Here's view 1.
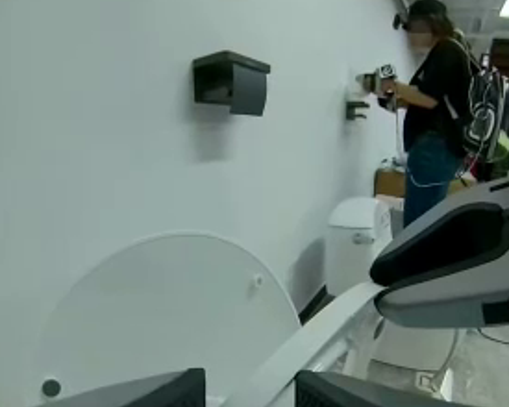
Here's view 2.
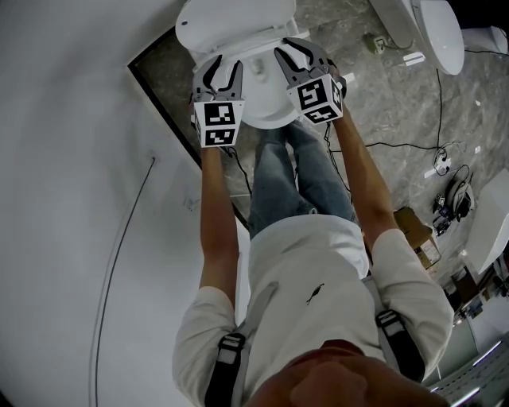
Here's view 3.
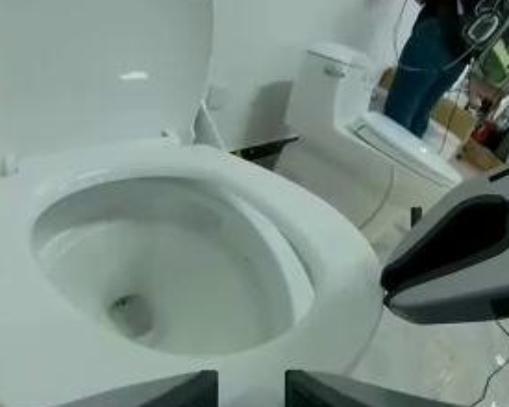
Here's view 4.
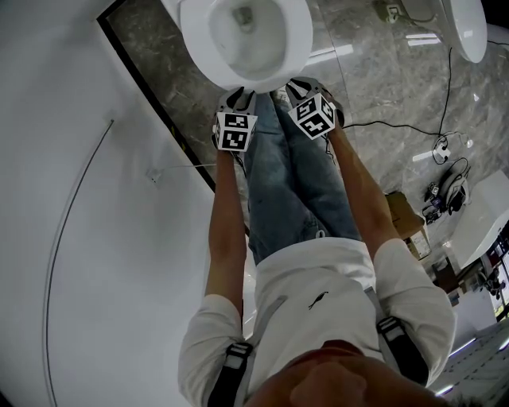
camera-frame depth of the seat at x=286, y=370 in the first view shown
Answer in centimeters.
Maybe 9.9 cm.

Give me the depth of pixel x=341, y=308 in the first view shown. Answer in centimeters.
Estimated at 13.0 cm.

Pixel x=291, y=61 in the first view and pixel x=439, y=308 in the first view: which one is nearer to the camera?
Closer: pixel x=439, y=308 in the first view

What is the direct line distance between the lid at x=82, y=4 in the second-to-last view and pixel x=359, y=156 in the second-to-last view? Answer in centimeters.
They're about 93.1 cm apart.

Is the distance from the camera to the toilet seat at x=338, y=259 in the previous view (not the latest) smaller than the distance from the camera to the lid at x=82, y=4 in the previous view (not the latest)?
Yes.

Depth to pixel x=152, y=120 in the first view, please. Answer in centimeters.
Estimated at 55.1 cm.

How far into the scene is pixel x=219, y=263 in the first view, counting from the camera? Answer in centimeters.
About 30.9 cm from the camera.

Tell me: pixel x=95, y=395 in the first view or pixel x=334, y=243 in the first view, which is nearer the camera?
The closer one is pixel x=95, y=395 in the first view.

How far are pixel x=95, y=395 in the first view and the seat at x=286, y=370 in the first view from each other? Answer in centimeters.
roughly 7.0 cm

